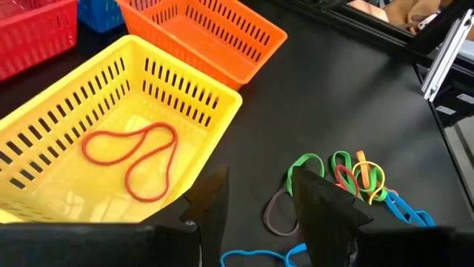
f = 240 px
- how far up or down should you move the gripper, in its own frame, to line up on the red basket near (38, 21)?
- 7.6 cm up
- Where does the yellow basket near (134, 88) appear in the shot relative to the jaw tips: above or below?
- above
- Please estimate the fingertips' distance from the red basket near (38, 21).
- approx. 21.7 cm
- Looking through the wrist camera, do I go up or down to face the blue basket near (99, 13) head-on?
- up
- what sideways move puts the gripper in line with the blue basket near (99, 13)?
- 15.0 cm left
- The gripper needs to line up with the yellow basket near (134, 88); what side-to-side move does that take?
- 11.1 cm left
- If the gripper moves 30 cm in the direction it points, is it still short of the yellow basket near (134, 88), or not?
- no
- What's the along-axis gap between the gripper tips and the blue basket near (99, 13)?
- approx. 16.7 cm
